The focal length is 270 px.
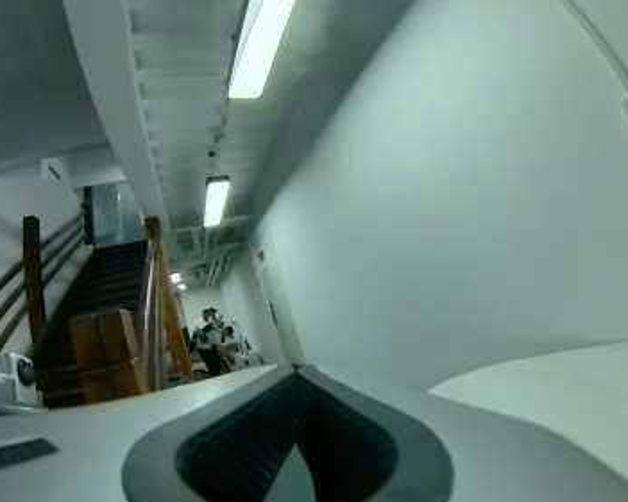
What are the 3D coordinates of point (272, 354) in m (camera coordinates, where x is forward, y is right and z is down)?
(4.136, -0.647, 1.655)

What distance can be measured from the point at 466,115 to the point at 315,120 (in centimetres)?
111.8

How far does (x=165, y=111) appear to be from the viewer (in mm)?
1563

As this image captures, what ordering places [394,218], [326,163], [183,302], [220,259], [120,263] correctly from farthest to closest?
1. [183,302]
2. [220,259]
3. [120,263]
4. [326,163]
5. [394,218]

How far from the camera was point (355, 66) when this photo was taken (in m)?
1.28

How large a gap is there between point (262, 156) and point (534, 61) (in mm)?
2323

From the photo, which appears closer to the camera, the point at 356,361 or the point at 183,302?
the point at 356,361

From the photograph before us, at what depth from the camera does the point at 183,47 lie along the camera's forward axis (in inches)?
45.13

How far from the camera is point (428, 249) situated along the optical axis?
3.813 feet

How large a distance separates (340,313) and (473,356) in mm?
1068

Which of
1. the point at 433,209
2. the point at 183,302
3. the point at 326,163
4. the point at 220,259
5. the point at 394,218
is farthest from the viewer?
the point at 183,302

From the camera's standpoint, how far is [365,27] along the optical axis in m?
1.13

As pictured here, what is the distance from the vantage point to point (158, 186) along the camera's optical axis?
6.914 ft

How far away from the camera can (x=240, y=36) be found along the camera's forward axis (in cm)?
90.8

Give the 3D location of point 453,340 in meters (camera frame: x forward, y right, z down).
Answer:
(1.118, 0.627, 0.406)

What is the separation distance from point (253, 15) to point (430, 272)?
1320 mm

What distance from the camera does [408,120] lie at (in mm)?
1089

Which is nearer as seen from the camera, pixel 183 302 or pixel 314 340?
pixel 314 340

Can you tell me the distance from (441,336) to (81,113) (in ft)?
17.23

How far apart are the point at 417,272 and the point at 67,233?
14.632ft

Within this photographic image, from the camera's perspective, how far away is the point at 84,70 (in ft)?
2.74

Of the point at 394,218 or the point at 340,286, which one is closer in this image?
the point at 394,218

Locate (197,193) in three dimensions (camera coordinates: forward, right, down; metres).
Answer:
(2.865, -1.316, -0.643)
